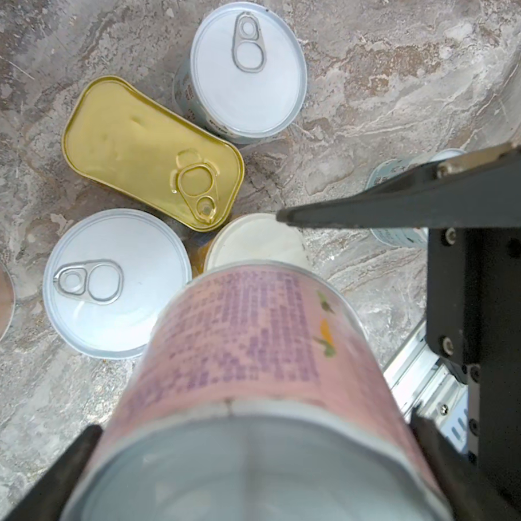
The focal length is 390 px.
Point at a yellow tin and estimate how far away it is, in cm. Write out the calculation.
Location: (130, 145)
Endpoints: (72, 113), (236, 192)
Apparent size = √((236 − 72)² + (192 − 113)²) = 182 px
True size ≈ 10.1 cm
Distance = focal length × true size / apparent size = 390 × 10.1 / 182 = 21.6 cm
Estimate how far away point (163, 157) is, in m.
0.226
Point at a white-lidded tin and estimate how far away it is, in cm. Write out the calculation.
Location: (241, 81)
Endpoints: (216, 133), (275, 15)
Apparent size = √((275 − 216)² + (133 − 15)²) = 132 px
True size ≈ 7.9 cm
Distance = focal length × true size / apparent size = 390 × 7.9 / 132 = 23.3 cm
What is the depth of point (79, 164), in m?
0.208
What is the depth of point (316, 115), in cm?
32.1
